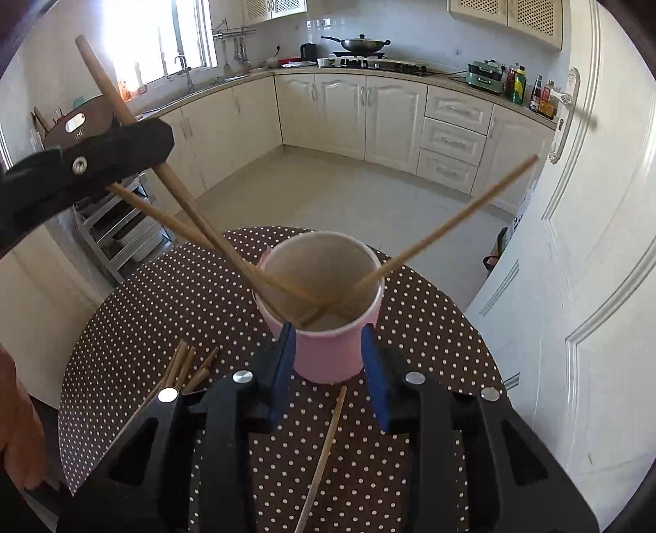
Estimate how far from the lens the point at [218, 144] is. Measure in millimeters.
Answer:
Approximately 1466 mm.
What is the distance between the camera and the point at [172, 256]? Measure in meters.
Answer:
Roughly 0.301 m.
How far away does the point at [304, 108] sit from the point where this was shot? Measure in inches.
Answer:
It's roughly 64.7 in from the lens.
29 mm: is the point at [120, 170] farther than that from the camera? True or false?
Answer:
True
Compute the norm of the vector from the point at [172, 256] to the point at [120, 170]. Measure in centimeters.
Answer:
About 27.0 cm apart.
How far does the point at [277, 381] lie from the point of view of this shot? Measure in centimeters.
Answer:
I'd estimate 7.7 cm.
